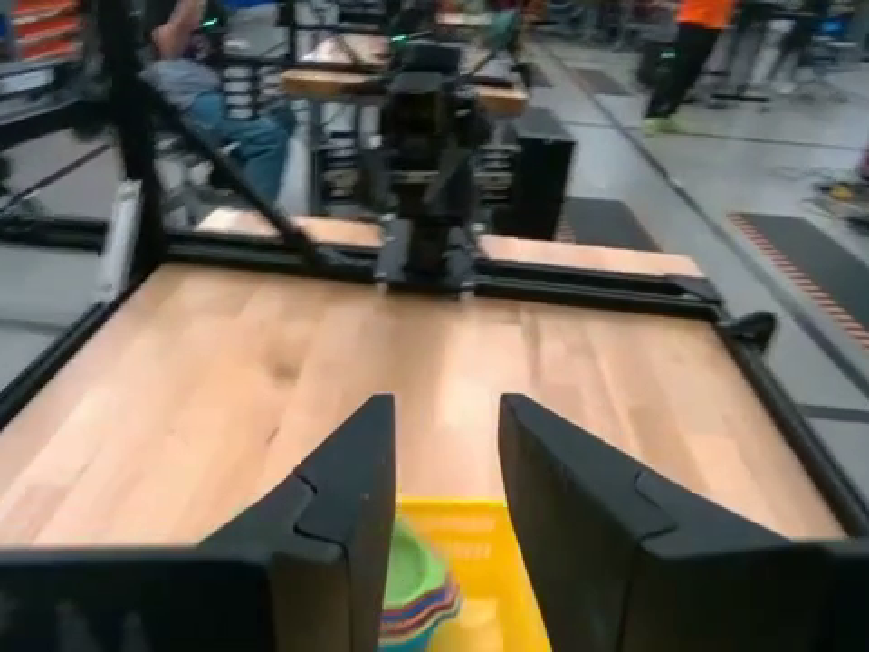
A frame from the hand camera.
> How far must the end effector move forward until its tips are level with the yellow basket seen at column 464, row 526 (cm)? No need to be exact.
22
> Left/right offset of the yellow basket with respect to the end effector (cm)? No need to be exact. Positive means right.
3
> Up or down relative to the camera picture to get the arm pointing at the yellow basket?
down
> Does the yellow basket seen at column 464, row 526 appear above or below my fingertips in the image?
below
